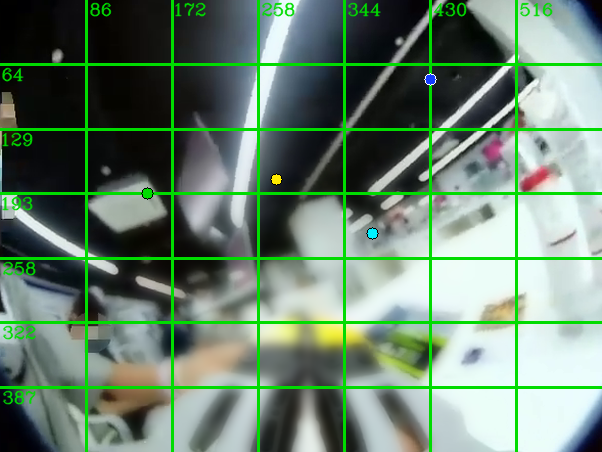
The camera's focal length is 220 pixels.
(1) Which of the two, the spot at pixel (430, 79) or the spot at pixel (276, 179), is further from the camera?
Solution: The spot at pixel (276, 179).
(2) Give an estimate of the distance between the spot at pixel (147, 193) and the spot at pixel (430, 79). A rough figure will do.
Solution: 4.3 m.
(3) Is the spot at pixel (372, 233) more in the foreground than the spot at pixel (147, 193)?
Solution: No.
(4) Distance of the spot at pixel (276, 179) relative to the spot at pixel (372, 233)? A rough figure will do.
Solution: 2.7 m.
